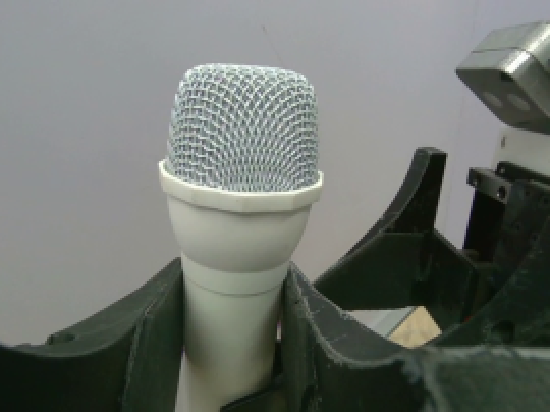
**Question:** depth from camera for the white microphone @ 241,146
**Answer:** 8.7 centimeters.

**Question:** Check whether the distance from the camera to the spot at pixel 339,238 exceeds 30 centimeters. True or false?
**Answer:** True

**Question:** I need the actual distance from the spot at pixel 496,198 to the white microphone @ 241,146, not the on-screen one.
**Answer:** Around 15.8 centimeters.

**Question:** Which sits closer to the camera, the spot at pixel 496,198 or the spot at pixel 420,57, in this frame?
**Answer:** That would be the spot at pixel 496,198.

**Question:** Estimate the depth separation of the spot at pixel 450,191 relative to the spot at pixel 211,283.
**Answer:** My estimate is 56.9 centimeters.

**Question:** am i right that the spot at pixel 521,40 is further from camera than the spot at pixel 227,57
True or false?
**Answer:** False

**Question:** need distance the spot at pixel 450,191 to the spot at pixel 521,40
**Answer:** roughly 57.3 centimeters

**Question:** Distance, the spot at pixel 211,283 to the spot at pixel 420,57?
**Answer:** ~46.4 centimeters

